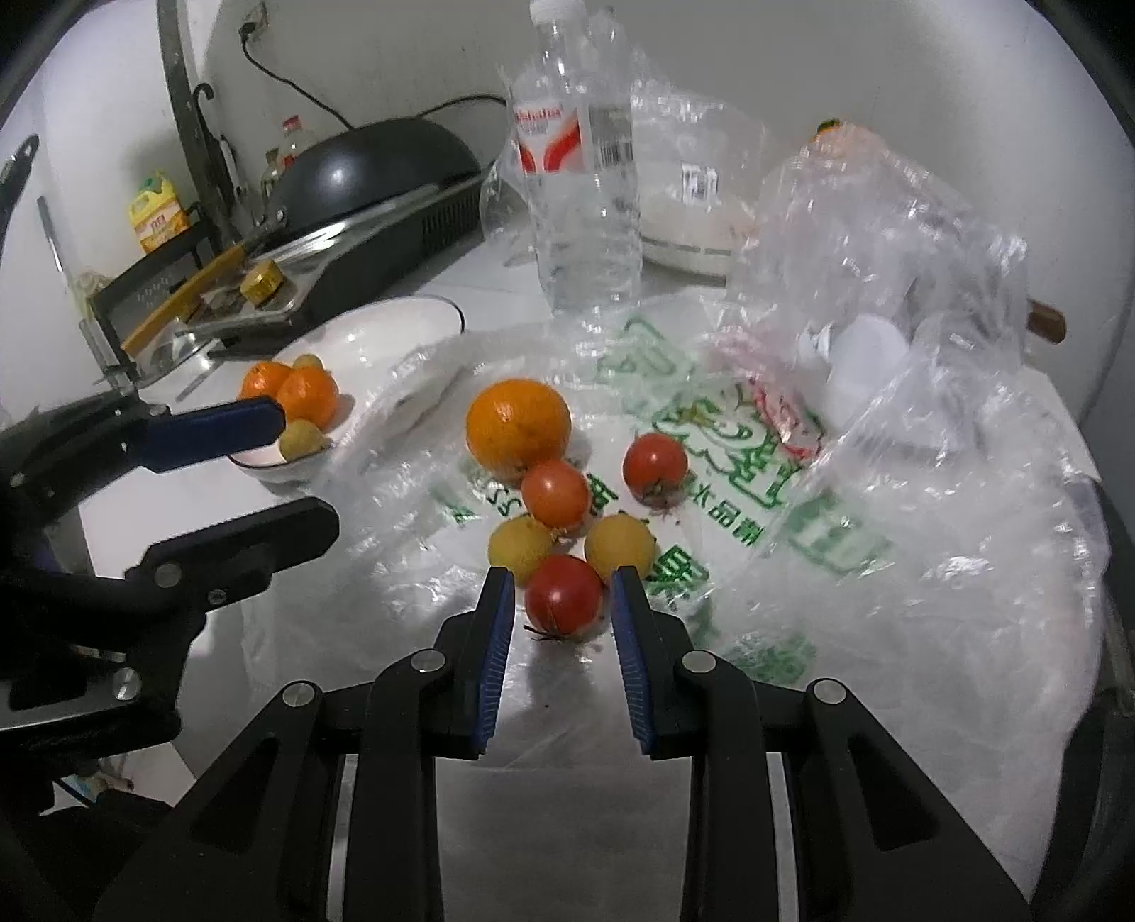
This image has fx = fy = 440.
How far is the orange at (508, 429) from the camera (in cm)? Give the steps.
Real size ≈ 4.4 cm
Edge pixels: (469, 450), (564, 401)
Apparent size = √((564 - 469)² + (450 - 401)²) = 107 px
Depth = focal length · real size / apparent size = 440 · 4.4 / 107 = 18.1 cm
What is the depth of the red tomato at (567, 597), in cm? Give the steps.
Real size ≈ 2.4 cm
Edge pixels: (526, 587), (600, 606)
Apparent size = √((600 - 526)² + (606 - 587)²) = 76 px
Depth = focal length · real size / apparent size = 440 · 2.4 / 76 = 13.9 cm
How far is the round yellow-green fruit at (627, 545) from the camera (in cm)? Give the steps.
Real size ≈ 2.5 cm
Edge pixels: (585, 551), (656, 542)
Apparent size = √((656 - 585)² + (551 - 542)²) = 72 px
Depth = focal length · real size / apparent size = 440 · 2.5 / 72 = 15.3 cm
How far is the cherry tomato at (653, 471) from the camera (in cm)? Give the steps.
Real size ≈ 2.8 cm
Edge pixels: (644, 503), (664, 435)
Apparent size = √((664 - 644)² + (503 - 435)²) = 71 px
Depth = focal length · real size / apparent size = 440 · 2.8 / 71 = 17.4 cm
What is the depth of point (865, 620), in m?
0.114
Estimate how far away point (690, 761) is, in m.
0.106
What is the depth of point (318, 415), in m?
0.225
